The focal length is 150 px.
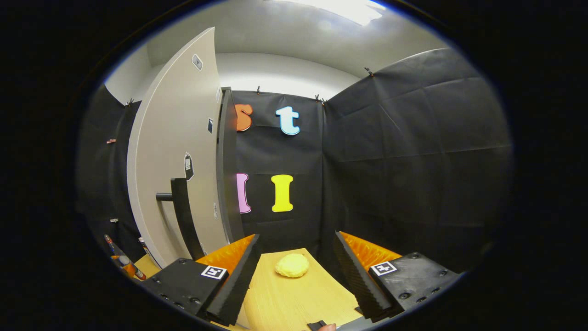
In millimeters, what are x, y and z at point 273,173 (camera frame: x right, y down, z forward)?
(-140, 28, 945)

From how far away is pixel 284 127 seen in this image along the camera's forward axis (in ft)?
3.179

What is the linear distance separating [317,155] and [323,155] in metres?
0.043

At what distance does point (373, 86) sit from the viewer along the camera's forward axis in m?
0.613

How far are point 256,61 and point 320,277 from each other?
1853 millimetres

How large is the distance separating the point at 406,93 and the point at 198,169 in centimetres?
82.5

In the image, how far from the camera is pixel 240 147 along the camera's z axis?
871 mm

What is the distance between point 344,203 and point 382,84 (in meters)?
0.813

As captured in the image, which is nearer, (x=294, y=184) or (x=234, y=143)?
(x=234, y=143)

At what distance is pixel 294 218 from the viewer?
3.220 ft

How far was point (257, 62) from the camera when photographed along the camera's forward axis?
3.322 feet

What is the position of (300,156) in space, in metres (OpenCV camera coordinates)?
(0.037, -0.099, 1.011)

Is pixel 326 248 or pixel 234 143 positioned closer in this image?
pixel 234 143

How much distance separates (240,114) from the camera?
0.862m

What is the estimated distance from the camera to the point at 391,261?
0.063 metres

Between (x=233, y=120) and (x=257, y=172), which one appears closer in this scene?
(x=233, y=120)

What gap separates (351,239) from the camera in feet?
0.370
